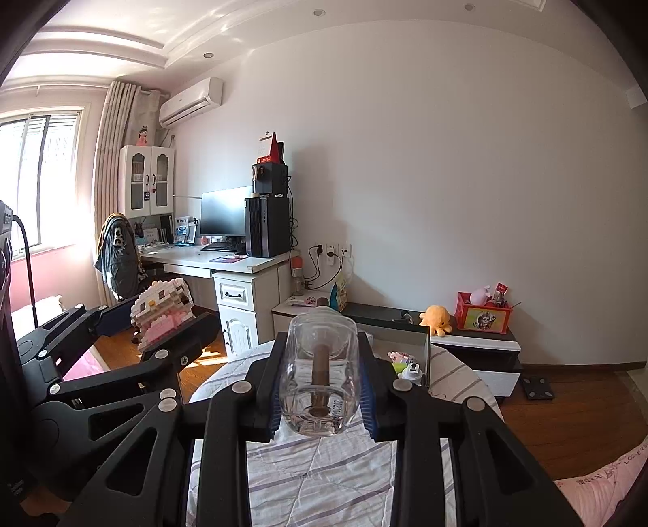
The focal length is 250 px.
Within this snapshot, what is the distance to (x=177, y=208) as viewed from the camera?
2.159m

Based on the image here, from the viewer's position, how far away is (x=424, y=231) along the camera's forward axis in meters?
1.404

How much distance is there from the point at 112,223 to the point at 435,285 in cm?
222.5

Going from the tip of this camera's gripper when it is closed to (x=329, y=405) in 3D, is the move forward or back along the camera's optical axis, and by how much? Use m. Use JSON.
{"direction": "back", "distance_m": 0.050}

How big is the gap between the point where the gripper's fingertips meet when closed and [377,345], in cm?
48.3

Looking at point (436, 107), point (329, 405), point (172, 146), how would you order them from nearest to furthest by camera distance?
point (329, 405) < point (436, 107) < point (172, 146)

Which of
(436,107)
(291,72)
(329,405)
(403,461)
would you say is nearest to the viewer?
(403,461)

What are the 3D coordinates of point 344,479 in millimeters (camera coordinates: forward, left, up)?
(243, -32, -259)

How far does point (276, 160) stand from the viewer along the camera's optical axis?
1.427 meters

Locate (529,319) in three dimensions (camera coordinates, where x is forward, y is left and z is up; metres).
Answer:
(1.221, -1.415, -0.282)

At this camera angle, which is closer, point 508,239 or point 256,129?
point 508,239

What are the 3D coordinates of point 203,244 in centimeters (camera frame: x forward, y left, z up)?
(200.8, 100.8, 28.8)

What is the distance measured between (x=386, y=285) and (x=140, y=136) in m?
2.635

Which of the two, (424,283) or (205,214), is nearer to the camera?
(424,283)

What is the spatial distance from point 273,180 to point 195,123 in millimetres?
1374

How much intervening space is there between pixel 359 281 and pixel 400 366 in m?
1.207

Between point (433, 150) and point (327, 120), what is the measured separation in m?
0.722

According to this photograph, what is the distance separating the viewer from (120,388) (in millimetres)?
72

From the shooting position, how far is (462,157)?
1.204 m

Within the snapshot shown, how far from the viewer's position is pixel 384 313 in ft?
4.887

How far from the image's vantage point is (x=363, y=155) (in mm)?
1431

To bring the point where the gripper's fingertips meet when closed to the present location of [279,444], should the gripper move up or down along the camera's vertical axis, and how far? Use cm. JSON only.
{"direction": "down", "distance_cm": 20.5}

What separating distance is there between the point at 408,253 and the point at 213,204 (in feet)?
4.788

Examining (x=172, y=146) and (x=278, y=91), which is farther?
(x=172, y=146)

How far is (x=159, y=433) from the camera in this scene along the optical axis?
47 mm

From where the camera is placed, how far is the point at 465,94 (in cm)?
106.5

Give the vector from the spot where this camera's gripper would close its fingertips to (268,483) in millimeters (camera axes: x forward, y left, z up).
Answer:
(103, 65, -223)
